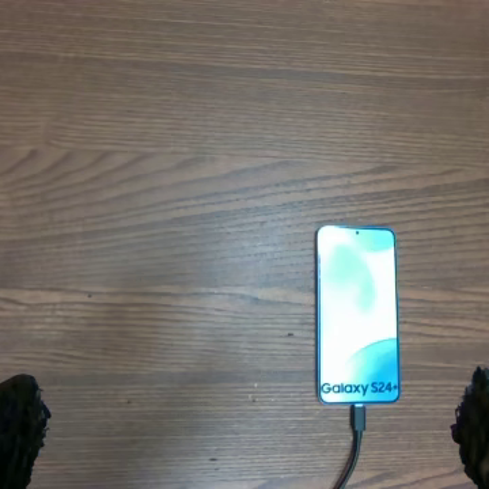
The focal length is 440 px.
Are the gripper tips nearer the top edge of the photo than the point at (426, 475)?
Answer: Yep.
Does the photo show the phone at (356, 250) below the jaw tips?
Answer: Nope.
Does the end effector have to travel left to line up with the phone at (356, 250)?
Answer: nope
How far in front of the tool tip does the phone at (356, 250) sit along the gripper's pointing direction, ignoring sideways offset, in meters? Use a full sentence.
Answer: The approach-axis offset between the TCP and the phone at (356, 250) is 0.295 meters.
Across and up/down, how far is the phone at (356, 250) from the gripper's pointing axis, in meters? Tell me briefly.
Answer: Shift 0.090 meters right and 0.113 meters down.
